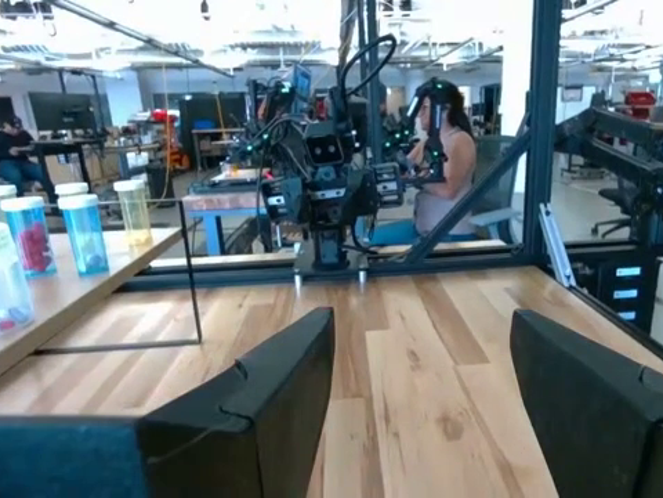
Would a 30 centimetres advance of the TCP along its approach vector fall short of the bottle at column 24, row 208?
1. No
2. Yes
1. No

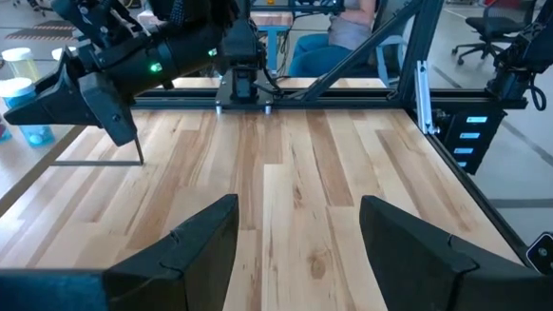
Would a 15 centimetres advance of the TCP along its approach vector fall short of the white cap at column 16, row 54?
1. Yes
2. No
1. Yes

